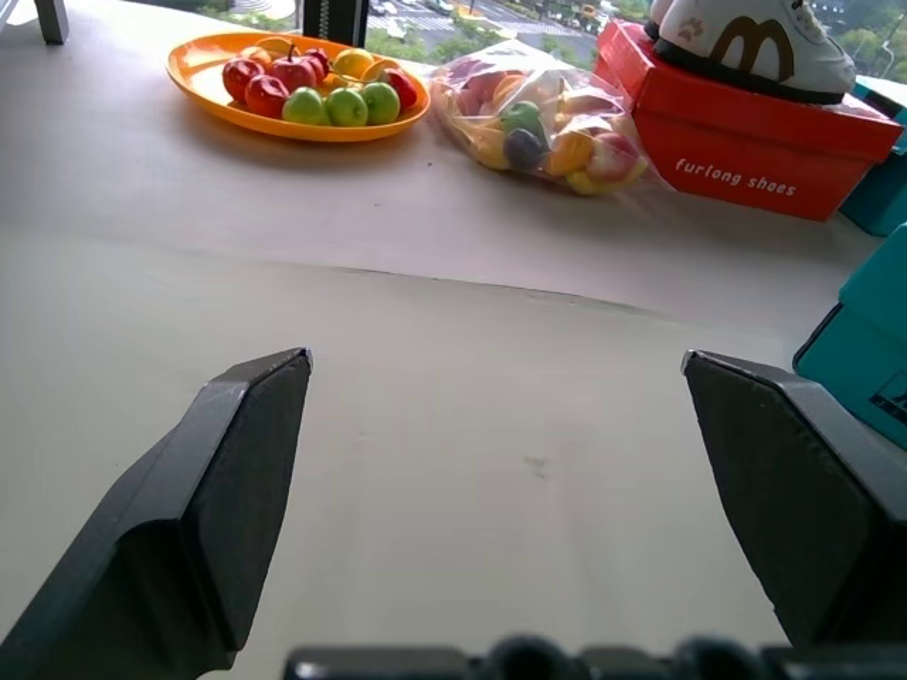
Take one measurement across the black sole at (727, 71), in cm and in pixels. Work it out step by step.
True size ≈ 14.8 cm
Endpoints: (655, 49), (834, 104)
Size in pixels = √((834 − 655)² + (104 − 49)²) = 187 px
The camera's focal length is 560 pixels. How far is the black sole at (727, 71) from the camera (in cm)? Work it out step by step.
Depth = focal length × true size ÷ size in pixels = 560 × 14.8 ÷ 187 = 44.3 cm
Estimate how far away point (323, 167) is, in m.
0.375
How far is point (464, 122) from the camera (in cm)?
42.8
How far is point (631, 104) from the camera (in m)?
0.433
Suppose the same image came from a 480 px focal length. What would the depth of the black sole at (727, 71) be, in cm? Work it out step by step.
Depth = focal length × true size ÷ size in pixels = 480 × 14.8 ÷ 187 = 38.0 cm
